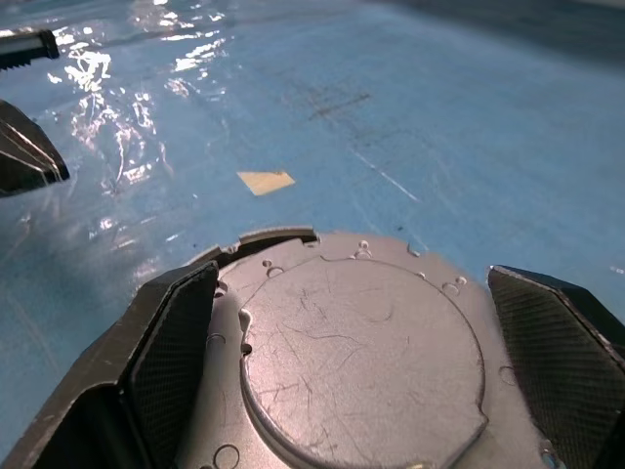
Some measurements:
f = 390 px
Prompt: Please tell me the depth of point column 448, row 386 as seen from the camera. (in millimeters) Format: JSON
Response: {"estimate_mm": 76}

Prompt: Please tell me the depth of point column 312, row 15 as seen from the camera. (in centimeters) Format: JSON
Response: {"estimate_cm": 43.0}

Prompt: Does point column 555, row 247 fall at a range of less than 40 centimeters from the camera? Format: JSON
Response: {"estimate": true}

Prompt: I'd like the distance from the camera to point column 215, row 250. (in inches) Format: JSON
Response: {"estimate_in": 5.8}

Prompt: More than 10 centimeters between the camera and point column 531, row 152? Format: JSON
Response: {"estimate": true}

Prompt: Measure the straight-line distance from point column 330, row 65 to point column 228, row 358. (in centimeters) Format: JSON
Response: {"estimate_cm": 30.0}

